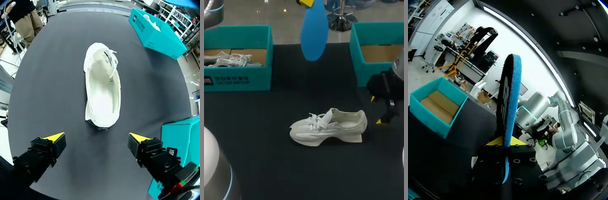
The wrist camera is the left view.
### Is the point at (133,73) in front of the point at (75,101), as seen from the camera?
No.

### What is the depth value of the point at (75,38)? Answer in centimetres.
Approximately 33.8 centimeters.

### What's the depth of the point at (147,98) in this frame? Answer in centimetres.
Approximately 29.1 centimeters.

### Checking: how far is the point at (76,173) from my camera right now? Answer in centimetres.
Approximately 20.9 centimeters.

### Depth to the point at (135,125), please. Answer in centimetres.
Approximately 26.4 centimeters.

### how far away is the point at (31,128) from the camera in this shot
Answer in centimetres.
Approximately 22.9 centimeters.

